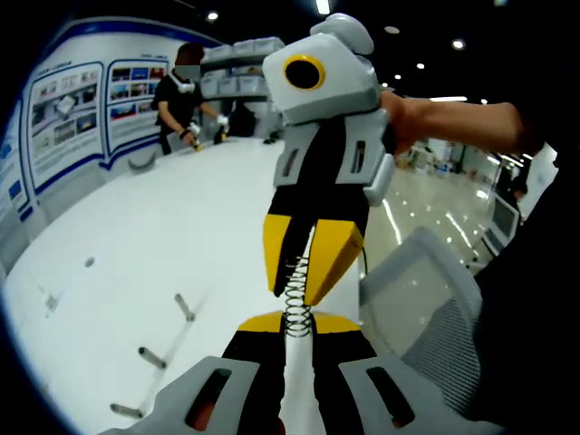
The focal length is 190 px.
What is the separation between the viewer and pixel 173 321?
0.735 ft

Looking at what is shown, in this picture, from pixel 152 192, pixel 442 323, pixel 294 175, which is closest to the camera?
pixel 294 175

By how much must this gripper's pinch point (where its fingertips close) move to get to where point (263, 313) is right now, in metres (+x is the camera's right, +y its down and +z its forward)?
(-0.049, 0.080, 0.152)

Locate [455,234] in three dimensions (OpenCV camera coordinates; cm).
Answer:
(237.1, 17.9, 206.3)

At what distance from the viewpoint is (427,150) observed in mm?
4573

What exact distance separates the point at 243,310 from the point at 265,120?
2208 millimetres

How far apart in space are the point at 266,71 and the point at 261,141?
1500 mm

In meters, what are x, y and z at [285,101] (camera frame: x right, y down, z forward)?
(-0.006, -0.086, 0.118)

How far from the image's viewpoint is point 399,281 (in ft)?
0.888

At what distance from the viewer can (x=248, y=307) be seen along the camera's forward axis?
273 mm

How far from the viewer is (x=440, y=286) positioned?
0.194 meters

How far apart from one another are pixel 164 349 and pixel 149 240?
0.278 meters

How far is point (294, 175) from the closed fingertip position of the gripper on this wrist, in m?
0.090

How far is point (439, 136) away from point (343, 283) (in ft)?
0.927

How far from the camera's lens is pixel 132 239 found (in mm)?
353

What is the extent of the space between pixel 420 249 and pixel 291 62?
0.292m

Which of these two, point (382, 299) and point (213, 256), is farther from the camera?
point (213, 256)

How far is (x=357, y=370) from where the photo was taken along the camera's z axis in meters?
0.048

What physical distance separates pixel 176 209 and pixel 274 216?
1.631ft

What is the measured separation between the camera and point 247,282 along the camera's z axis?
0.316 metres

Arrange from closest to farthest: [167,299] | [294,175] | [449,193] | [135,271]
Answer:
[294,175] → [167,299] → [135,271] → [449,193]

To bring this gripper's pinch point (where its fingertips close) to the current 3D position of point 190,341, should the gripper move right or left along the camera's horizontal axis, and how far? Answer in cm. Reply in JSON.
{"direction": "left", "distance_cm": 14.8}

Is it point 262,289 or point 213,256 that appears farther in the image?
point 213,256

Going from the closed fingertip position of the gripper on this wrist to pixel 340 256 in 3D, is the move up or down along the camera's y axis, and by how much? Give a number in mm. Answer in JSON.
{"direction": "up", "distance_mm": 42}

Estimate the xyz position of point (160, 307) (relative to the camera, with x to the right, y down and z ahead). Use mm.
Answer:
(-217, 140, 237)

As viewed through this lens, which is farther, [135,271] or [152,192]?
[152,192]

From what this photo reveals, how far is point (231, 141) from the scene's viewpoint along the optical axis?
1429 mm
